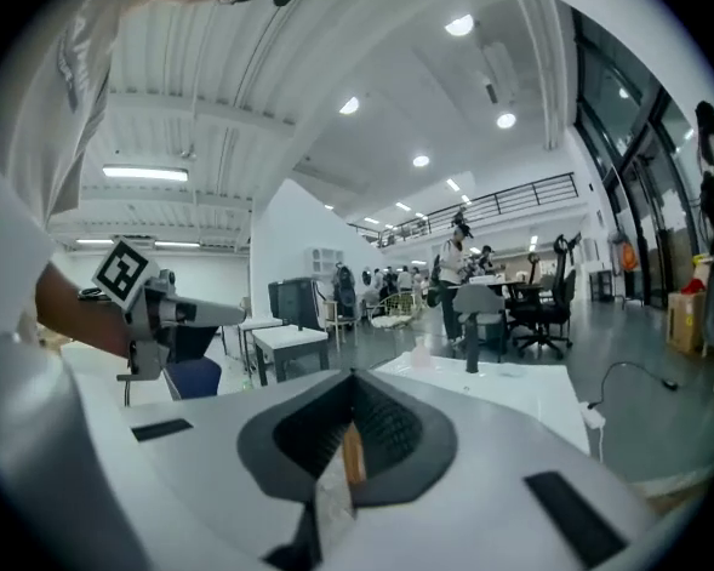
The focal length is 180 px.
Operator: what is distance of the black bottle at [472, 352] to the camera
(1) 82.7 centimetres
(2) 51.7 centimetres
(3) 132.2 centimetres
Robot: 2
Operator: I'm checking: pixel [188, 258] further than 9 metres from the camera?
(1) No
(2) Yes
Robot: 1
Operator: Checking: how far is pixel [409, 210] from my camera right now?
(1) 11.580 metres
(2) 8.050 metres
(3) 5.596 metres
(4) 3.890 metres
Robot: 2
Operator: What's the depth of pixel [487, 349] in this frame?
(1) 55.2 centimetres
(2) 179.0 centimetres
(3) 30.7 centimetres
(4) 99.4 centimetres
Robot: 2
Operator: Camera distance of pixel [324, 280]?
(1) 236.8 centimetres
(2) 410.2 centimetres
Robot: 2
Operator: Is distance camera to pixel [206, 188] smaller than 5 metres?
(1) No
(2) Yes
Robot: 2
